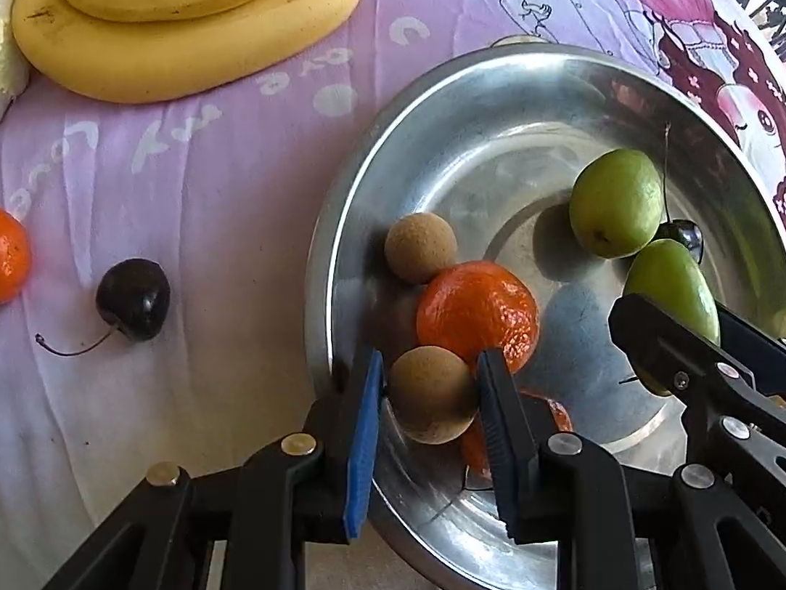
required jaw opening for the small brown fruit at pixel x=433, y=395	23 mm.
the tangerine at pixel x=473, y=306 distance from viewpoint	135 mm.
